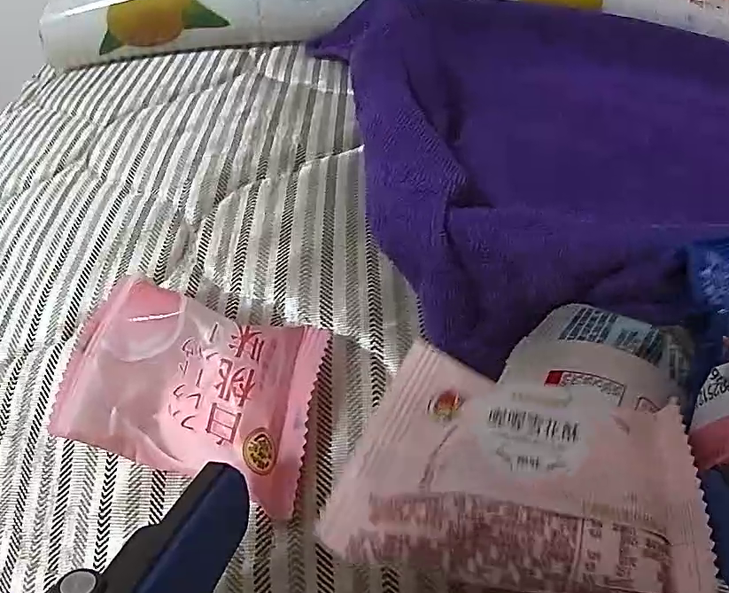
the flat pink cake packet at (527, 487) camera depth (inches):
3.9
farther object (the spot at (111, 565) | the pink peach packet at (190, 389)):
pink peach packet at (190, 389)
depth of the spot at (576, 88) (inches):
10.7
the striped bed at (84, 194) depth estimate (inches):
8.7
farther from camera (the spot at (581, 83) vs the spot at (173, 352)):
spot at (581, 83)
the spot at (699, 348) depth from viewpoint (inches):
4.9
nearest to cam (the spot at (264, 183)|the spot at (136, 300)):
spot at (136, 300)
